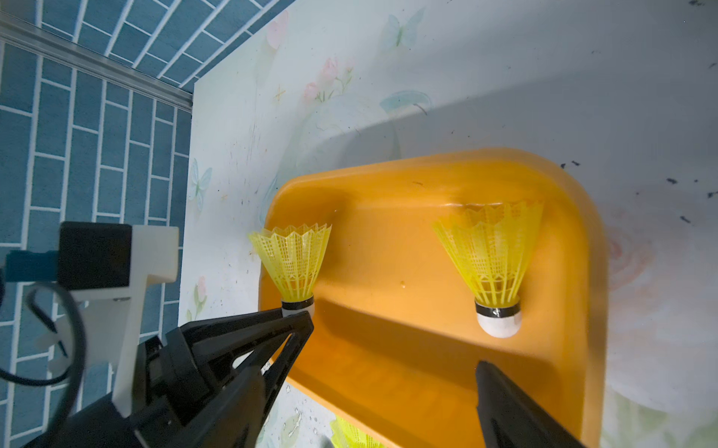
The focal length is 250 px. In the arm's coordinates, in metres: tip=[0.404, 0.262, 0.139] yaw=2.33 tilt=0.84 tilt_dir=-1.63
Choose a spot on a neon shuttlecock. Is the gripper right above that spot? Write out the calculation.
Neon shuttlecock: at (487, 238)
Going straight down, the gripper lands at: (462, 319)
Offset right in the picture: about 0.029 m
Offset up in the picture: about 0.052 m
Picture right, in the arm's axes = (cos(yaw), sin(yaw)) = (cos(2.33), sin(2.33)) = (-0.688, 0.725)
Picture up, in the arm's axes = (-sin(yaw), cos(yaw)) = (-0.725, -0.688)
Move = offset right * picture right + offset up * picture up = 0.029 * (-0.688, 0.725) + 0.052 * (-0.725, -0.688) = (-0.058, -0.015) m
Goal = tip + move = (0.404, 0.262) + (-0.058, -0.015) = (0.346, 0.247) m
Distance to move = sqrt((-0.058)^2 + (-0.015)^2) = 0.060 m
Lined up (within 0.02 m)? 0.060 >= 0.02, so no
